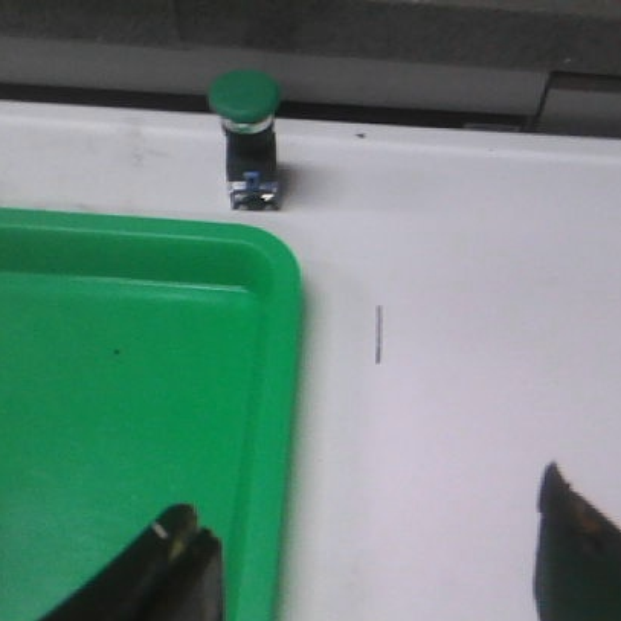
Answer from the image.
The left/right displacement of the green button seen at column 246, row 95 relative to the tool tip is 6.5 cm to the left.
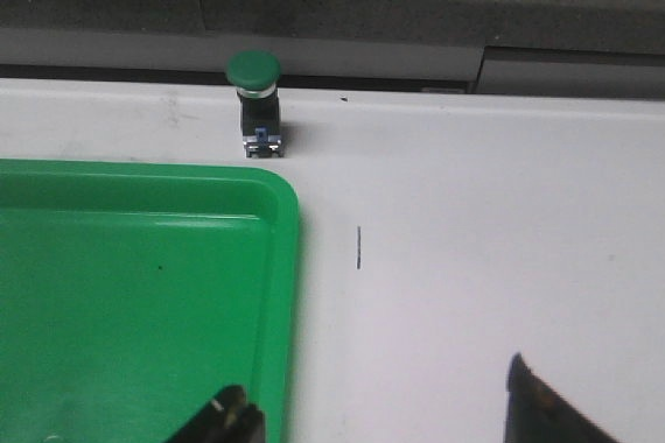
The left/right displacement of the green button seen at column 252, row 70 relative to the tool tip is 8.8 cm to the left.
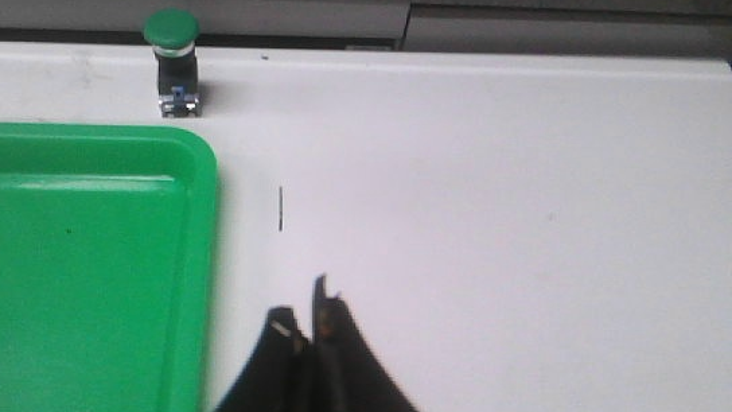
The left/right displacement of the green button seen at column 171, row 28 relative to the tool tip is 9.1 cm to the left.
